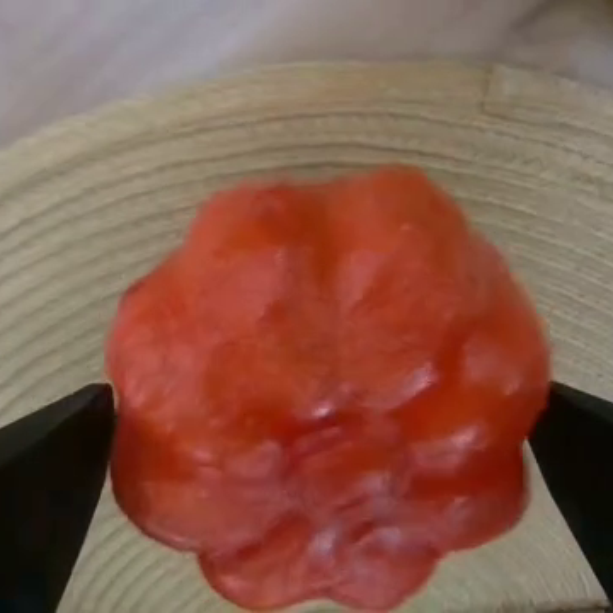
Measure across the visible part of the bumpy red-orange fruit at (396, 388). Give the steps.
Physical size ≈ 6.6 cm
Edge pixels: (118, 401), (547, 381)
Apparent size = √((547 − 118)² + (401 − 381)²) = 429 px
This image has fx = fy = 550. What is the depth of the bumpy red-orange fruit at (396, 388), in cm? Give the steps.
Depth = focal length × physical size / apparent size = 550 × 6.6 / 429 = 8.5 cm
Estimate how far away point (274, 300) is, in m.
0.078
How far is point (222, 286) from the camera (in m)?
0.080
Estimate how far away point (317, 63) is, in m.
0.111
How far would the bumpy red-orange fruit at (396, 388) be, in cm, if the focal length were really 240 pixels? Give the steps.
Depth = focal length × physical size / apparent size = 240 × 6.6 / 429 = 3.7 cm
